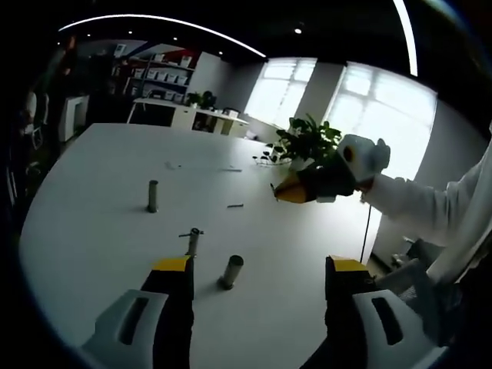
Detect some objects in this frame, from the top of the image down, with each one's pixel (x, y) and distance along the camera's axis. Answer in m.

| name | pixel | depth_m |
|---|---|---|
| white storage bin | [185, 61] | 3.556 |
| green potted plant | [194, 99] | 2.820 |
| green potted plant | [208, 101] | 3.317 |
| white desk | [184, 117] | 2.519 |
| green potted plant | [307, 142] | 0.838 |
| gray metal cylinder | [152, 200] | 0.273 |
| gray metal cylinder | [194, 233] | 0.211 |
| gray metal cylinder | [235, 264] | 0.190 |

